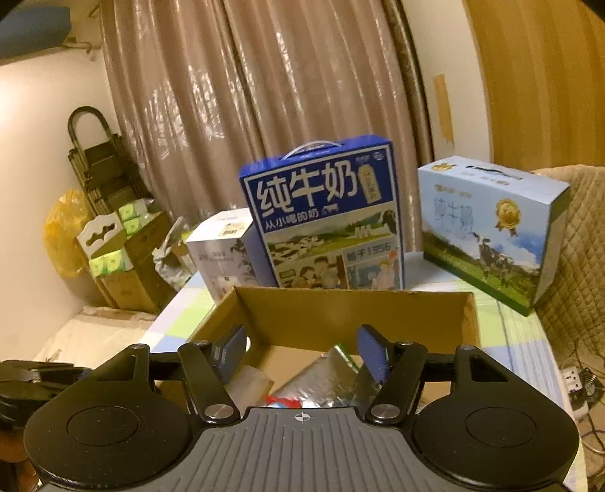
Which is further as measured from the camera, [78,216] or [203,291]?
[78,216]

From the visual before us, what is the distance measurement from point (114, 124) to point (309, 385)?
215.3cm

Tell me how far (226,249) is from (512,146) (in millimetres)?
589

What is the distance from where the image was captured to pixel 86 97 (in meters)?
1.27

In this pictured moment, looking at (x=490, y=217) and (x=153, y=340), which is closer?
(x=490, y=217)

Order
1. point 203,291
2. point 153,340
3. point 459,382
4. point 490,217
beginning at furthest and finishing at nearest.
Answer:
point 203,291, point 153,340, point 490,217, point 459,382

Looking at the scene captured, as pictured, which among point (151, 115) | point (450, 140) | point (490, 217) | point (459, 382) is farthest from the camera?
point (151, 115)

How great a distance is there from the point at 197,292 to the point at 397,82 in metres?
1.14

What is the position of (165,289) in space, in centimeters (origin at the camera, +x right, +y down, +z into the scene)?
(-66.2, 13.3, 125.0)

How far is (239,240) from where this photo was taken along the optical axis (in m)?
0.45

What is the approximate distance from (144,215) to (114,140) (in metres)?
0.81

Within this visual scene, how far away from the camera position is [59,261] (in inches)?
44.65

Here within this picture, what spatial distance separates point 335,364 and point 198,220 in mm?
1604

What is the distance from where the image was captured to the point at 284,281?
0.46 meters

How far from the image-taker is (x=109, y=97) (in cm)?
143.6

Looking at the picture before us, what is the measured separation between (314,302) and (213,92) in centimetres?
141.8

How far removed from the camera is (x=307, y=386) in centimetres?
33.2

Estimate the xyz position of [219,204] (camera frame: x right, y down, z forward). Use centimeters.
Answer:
(-52.0, -36.0, 168.5)

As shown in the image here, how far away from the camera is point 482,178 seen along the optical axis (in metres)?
0.37

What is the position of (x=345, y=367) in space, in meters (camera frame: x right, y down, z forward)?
(0.058, 0.143, 0.364)

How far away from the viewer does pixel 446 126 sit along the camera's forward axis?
29.34 inches

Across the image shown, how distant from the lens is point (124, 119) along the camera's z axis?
4.964ft

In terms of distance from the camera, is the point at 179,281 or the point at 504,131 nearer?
the point at 504,131
